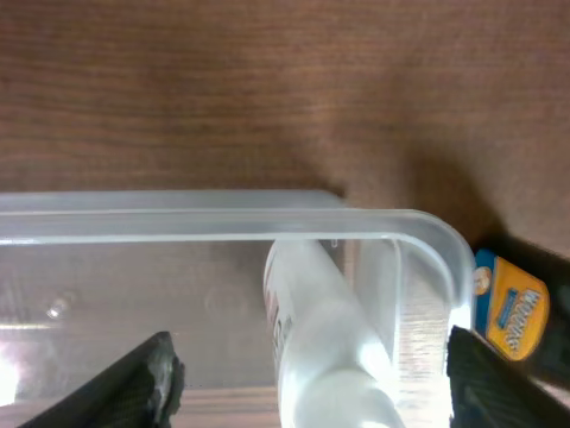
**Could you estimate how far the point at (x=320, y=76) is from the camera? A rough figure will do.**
It's 18 cm away.

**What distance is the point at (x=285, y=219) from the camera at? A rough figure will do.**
I'd estimate 10 cm.

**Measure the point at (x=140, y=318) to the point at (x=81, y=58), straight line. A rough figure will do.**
I get 13 cm.

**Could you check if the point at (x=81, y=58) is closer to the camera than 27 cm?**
Yes

